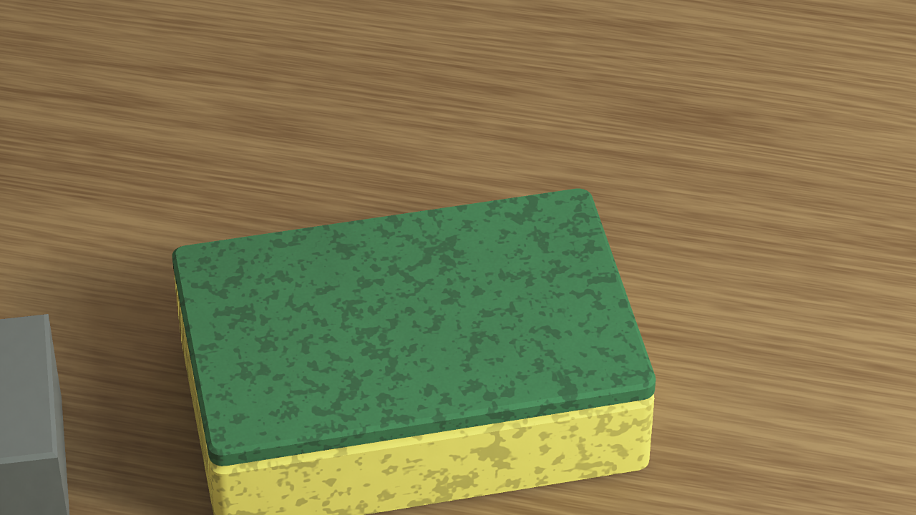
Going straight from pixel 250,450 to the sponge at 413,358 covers 5 centimeters.
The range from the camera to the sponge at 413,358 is 66 centimeters.
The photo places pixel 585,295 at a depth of 67 centimeters.
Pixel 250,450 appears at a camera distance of 64 centimeters.
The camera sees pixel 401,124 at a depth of 77 centimeters.
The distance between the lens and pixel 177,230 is 74 centimeters.
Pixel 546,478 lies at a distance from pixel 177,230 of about 14 centimeters.
